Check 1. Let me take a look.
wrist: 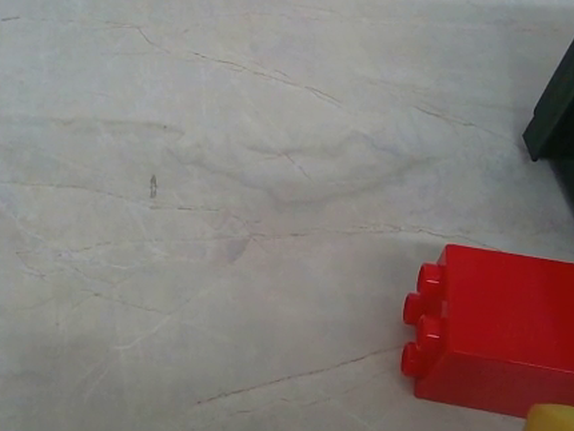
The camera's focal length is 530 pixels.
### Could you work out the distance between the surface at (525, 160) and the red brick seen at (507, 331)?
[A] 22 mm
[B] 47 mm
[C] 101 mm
[C]

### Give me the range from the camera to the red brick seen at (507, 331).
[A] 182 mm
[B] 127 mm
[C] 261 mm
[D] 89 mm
[B]

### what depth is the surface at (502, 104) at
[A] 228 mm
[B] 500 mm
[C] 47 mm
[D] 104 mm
[A]

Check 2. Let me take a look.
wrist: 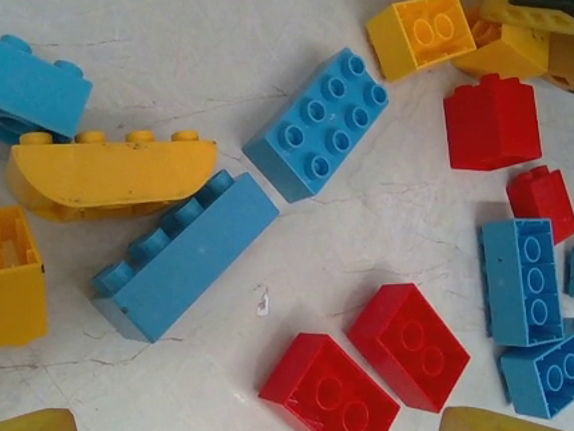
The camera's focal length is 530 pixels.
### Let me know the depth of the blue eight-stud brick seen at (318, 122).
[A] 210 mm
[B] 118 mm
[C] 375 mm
[A]

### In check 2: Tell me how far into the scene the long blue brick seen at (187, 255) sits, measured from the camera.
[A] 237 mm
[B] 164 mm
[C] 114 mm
[B]

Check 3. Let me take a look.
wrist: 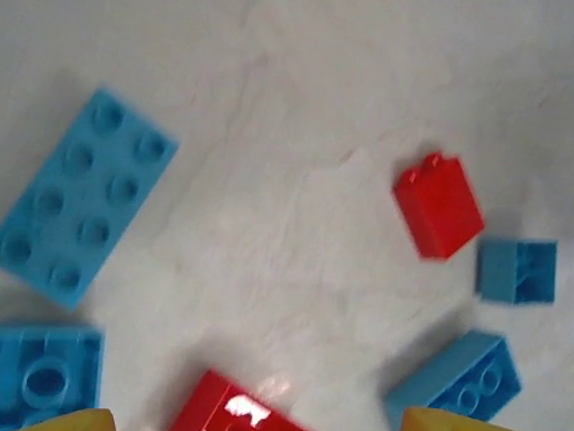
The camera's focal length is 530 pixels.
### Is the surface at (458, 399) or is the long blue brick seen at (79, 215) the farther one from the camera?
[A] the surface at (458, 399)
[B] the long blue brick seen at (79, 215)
[A]

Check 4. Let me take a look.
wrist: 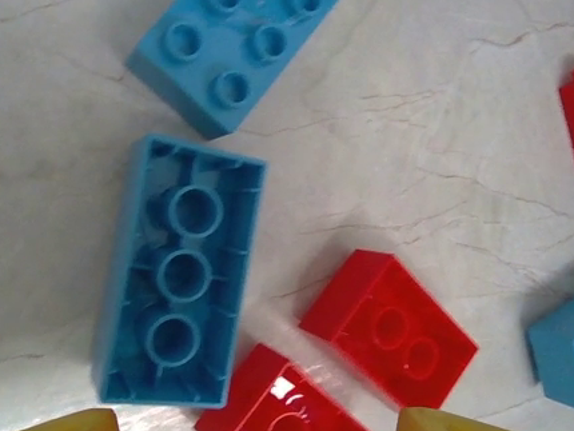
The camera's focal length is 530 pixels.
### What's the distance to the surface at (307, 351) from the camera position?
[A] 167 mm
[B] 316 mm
[A]

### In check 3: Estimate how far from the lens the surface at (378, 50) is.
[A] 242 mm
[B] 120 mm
[A]

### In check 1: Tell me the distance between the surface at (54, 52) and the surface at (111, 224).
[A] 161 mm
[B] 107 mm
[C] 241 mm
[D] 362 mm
[B]

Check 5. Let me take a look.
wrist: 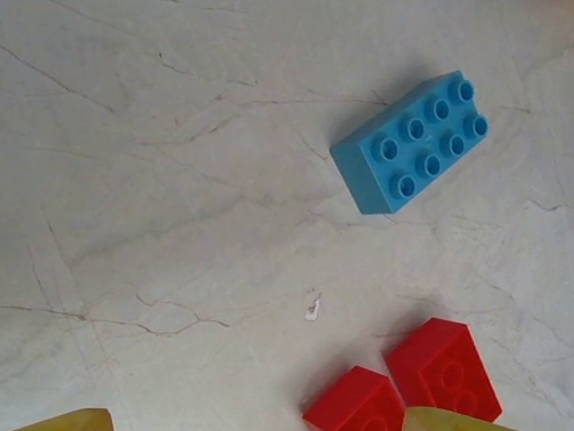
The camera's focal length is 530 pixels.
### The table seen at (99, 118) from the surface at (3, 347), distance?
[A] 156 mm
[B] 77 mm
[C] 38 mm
[B]

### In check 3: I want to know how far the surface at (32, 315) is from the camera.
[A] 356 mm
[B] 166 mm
[B]

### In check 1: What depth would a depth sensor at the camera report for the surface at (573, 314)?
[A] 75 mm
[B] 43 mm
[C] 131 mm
[C]

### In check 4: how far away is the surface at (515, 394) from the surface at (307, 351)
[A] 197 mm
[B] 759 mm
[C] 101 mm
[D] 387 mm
[C]

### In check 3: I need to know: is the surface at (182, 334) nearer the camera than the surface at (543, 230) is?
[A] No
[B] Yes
[B]

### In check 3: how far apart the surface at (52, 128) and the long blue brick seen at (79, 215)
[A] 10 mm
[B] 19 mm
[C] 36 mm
[C]

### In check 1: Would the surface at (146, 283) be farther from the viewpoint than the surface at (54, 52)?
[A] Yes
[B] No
[B]

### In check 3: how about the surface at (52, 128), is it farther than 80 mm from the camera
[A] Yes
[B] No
[A]

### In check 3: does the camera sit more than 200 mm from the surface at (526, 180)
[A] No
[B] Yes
[B]

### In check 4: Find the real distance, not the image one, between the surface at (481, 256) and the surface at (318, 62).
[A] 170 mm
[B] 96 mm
[B]

